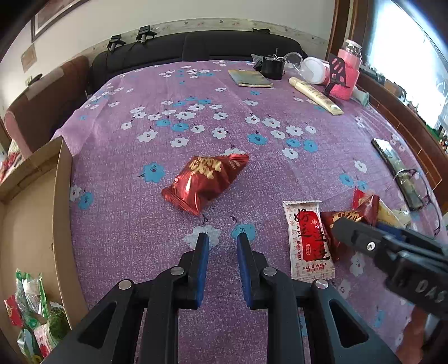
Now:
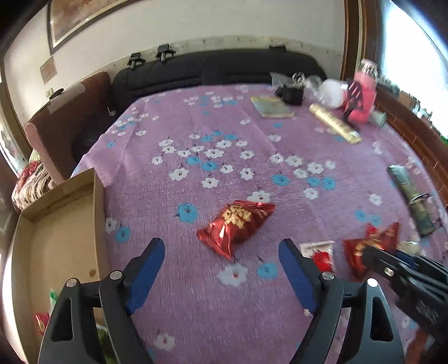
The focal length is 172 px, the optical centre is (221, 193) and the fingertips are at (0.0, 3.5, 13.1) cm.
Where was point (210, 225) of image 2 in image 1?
[175, 179]
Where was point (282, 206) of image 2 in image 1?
[259, 163]
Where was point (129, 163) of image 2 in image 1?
[98, 132]
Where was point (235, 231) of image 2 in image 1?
[203, 182]
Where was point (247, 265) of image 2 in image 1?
[219, 226]
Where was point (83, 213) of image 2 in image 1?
[50, 185]
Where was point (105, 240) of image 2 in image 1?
[68, 209]
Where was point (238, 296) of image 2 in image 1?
[209, 264]
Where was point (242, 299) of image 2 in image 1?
[215, 267]
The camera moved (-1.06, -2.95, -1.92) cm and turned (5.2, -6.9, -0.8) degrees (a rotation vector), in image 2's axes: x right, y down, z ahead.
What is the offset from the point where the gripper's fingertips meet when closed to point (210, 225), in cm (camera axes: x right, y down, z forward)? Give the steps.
Same point in image 1: (175, 179)
Lens distortion: small
With the camera's turn undone = (175, 179) rotated by (-5.2, 6.9, 0.8) degrees = (197, 194)
Parallax in y = 194 − 225 = -31 px
Pixels from centre = 194 − 193 = 1 px
Depth = (focal length × move down − pixels from centre × move ahead) / parallax = (172 × (-2.95) − 1 × (-1.92)) / (-31) = (-507.4 − (-1.92)) / (-31) = -505.48 / (-31) = 16.3 cm
Right of the camera = (x − centre x) × depth / focal length = (210 − 221) × 16.3 / 172 = -1.0 cm
Down from the camera = (y − centre y) × depth / focal length = (225 − 193) × 16.3 / 172 = 3.0 cm
Offset = (right, down, depth) − fingertips = (-1.0, 3.0, 16.3) − (0.0, 3.5, 13.1) = (-1.0, -0.5, 3.2) cm
Is that point where the fingertips would close? no
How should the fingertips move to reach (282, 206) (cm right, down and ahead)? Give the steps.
Same point in image 1: (259, 163)
Lens distortion: small
With the camera's turn undone = (259, 163) rotated by (-5.2, 6.9, 0.8) degrees = (281, 179)
Parallax in y = 179 − 206 = -27 px
Pixels from centre = 179 − 193 = -14 px
Depth = (focal length × move down − pixels from centre × move ahead) / parallax = (172 × (-2.95) − (-14) × (-1.92)) / (-27) = (-507.4 − 26.88) / (-27) = -534.28 / (-27) = 19.8 cm
Right of the camera ≈ 7.4 cm
Down from the camera ≈ 1.6 cm
Offset = (right, down, depth) − fingertips = (7.4, 1.6, 19.8) − (0.0, 3.5, 13.1) = (7.4, -1.9, 6.7) cm
Is that point where the fingertips would close? no
